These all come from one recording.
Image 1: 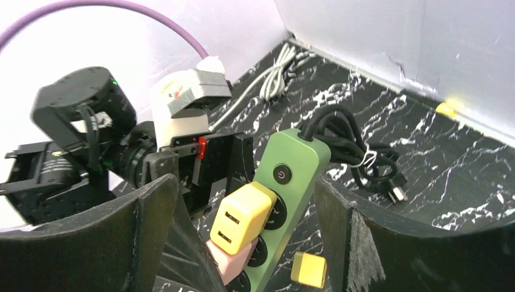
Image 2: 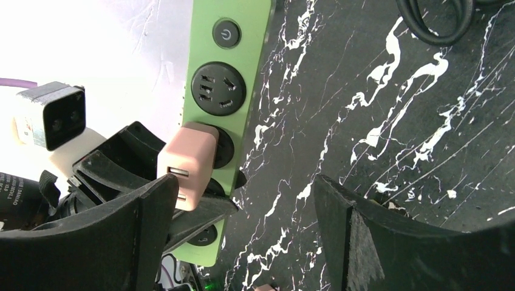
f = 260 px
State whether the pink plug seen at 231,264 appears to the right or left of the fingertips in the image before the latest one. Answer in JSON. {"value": "left"}
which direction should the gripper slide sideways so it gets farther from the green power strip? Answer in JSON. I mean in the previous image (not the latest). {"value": "left"}
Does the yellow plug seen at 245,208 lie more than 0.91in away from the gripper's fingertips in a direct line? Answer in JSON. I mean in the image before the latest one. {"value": true}
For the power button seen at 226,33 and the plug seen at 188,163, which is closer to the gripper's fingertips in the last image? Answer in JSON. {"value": "plug"}
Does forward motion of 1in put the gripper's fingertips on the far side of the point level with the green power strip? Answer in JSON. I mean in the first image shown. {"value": false}
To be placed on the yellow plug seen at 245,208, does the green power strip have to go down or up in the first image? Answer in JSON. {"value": "down"}
